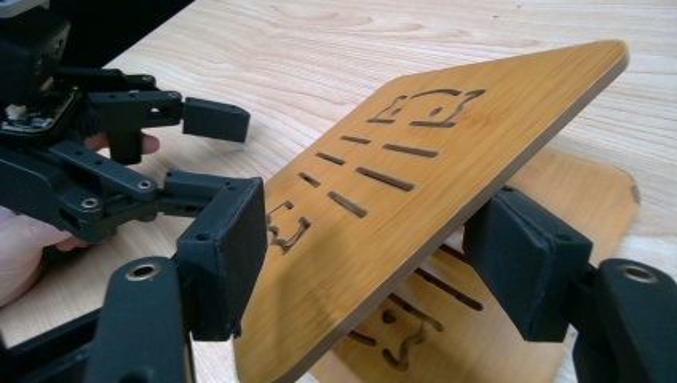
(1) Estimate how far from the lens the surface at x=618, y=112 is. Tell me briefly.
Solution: About 17.1 centimetres from the camera.
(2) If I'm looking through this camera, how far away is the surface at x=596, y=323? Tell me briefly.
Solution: I'd say 6.3 centimetres.
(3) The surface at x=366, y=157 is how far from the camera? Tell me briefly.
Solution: Around 14.2 centimetres.
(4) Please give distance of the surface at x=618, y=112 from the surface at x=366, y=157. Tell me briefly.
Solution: Estimated: 13.3 centimetres.
